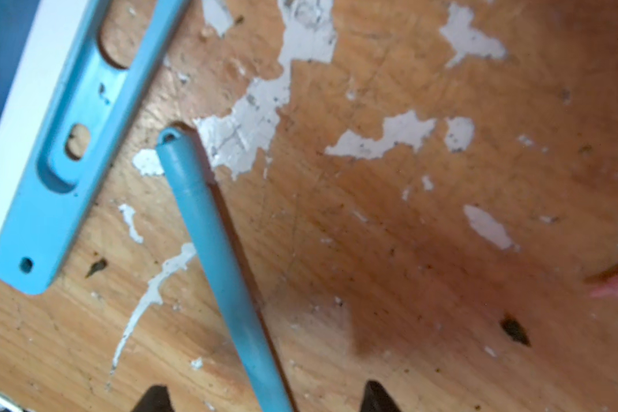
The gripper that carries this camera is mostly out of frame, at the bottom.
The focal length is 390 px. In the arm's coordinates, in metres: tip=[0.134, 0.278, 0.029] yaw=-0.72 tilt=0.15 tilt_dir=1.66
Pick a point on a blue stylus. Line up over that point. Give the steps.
Blue stylus: at (179, 155)
Where the gripper would land: (274, 368)
Gap right in the image ≈ -0.022 m
Gap up in the image ≈ 0.055 m
Image right, in the arm's axes = (cos(yaw), sin(yaw)) = (cos(-0.72), sin(-0.72)) = (0.752, -0.659)
Image up, in the arm's axes = (-sin(yaw), cos(yaw)) = (0.659, 0.752)
Move = gap right × image right + gap up × image up = -0.022 × (0.752, -0.659) + 0.055 × (0.659, 0.752) = (0.020, 0.056) m
Goal = tip + move = (0.134, 0.278) + (0.020, 0.056) = (0.154, 0.334) m
Distance to move = √(0.020² + 0.056²) = 0.059 m
Lined up before moving (within 0.02 m)? 0.059 ≥ 0.02, so no
